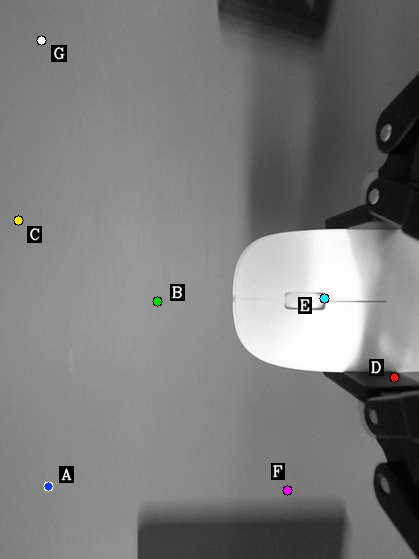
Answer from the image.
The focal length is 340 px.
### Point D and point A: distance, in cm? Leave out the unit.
31.4

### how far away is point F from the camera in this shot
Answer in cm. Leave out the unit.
32.4

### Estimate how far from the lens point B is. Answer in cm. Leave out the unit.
28.1

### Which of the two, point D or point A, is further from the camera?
point A

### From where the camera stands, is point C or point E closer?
point E

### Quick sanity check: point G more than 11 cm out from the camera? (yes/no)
Yes.

